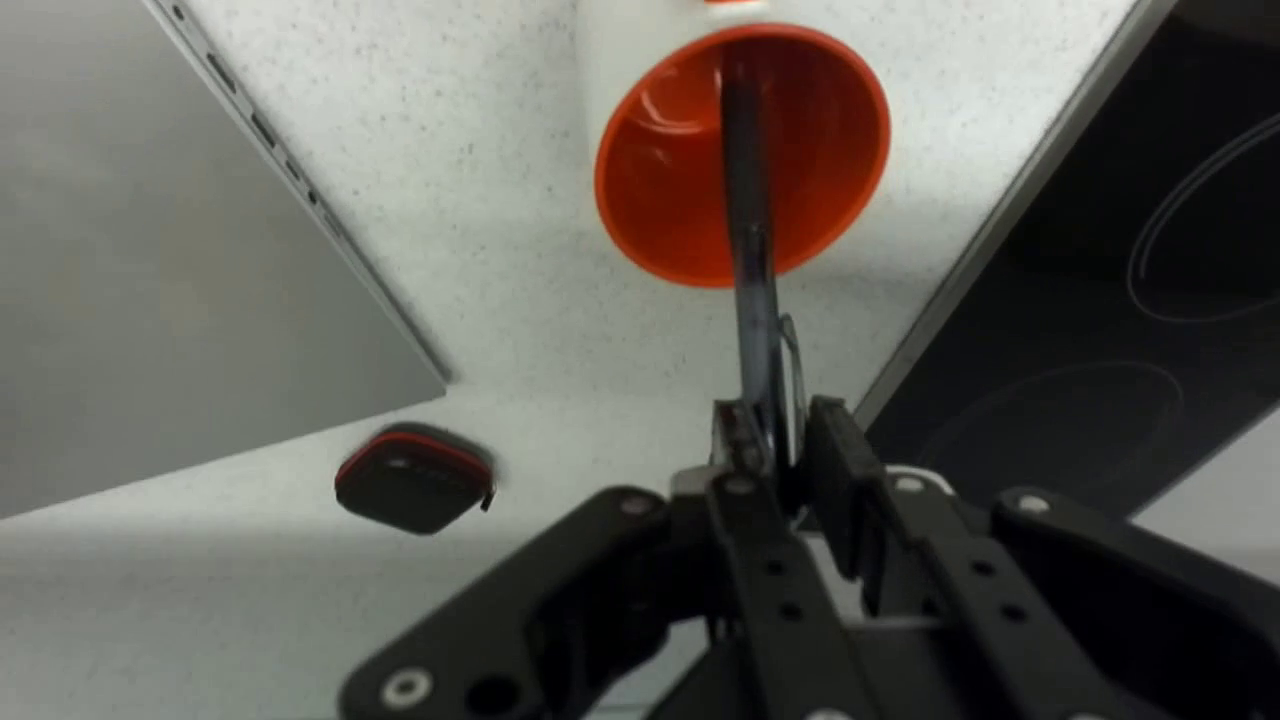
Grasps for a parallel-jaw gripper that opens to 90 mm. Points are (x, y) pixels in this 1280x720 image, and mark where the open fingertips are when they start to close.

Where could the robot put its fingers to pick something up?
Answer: [[324, 480], [437, 415]]

